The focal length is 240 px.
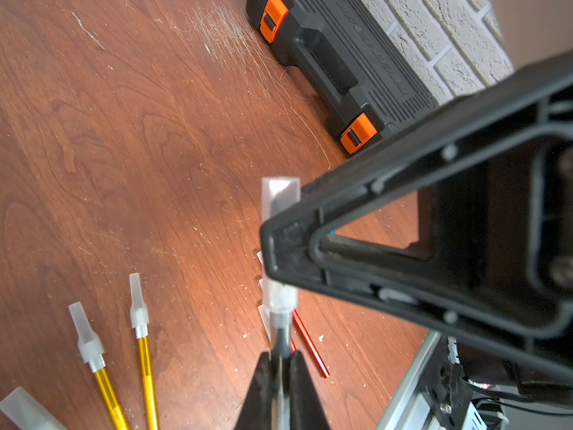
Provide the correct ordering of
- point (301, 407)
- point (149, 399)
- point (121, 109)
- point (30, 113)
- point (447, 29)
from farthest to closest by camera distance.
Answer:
1. point (447, 29)
2. point (121, 109)
3. point (30, 113)
4. point (149, 399)
5. point (301, 407)

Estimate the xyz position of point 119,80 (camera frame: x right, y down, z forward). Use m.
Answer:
(-0.187, -0.140, 0.270)

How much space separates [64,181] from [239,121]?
0.20 m

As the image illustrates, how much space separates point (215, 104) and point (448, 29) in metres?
0.47

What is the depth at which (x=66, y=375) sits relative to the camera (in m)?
0.16

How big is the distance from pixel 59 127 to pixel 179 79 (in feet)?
0.47

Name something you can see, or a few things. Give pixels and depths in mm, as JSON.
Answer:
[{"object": "knife", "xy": [282, 333], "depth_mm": 83}]

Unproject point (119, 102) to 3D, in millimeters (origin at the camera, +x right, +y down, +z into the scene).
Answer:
(-181, -114, 260)

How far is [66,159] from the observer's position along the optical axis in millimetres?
215

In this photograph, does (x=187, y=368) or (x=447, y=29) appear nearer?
(x=187, y=368)

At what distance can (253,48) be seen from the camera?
40.7 centimetres

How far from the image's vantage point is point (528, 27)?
63mm

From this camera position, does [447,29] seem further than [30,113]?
Yes

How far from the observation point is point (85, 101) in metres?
0.24

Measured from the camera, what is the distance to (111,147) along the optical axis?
238mm

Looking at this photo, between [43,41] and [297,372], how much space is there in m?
0.37

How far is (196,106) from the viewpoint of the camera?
30.7cm

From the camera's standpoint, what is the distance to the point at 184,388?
19.1 cm
